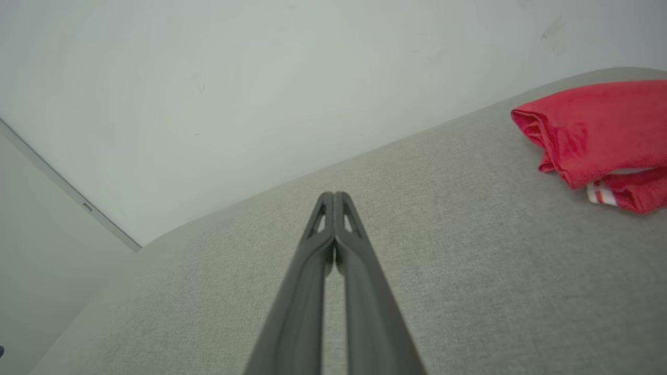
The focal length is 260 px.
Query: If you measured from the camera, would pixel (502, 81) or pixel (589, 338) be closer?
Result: pixel (589, 338)
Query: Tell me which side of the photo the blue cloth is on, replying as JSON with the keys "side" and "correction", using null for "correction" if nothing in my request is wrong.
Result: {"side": "right", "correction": "The cloth is red, not blue."}
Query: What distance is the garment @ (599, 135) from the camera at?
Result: approximately 19.3 centimeters
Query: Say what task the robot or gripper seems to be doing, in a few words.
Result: Possibly handling or folding cloth
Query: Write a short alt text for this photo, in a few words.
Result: Gripper above grey surface, red cloth nearby
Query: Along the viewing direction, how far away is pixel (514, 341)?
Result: approximately 15.0 centimeters
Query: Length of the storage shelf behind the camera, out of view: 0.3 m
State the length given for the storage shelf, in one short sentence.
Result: The storage shelf is given as 0.3 m long.
